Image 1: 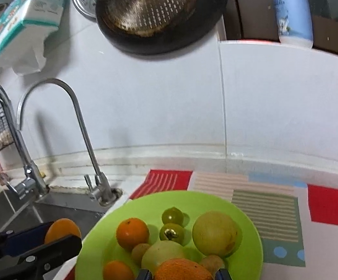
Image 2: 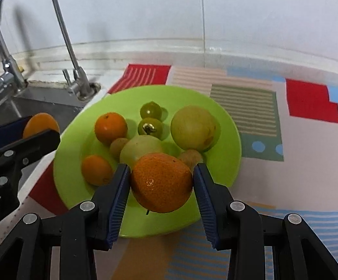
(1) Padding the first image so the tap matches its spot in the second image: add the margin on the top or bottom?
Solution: Bottom.
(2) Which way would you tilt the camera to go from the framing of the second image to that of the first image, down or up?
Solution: Up.
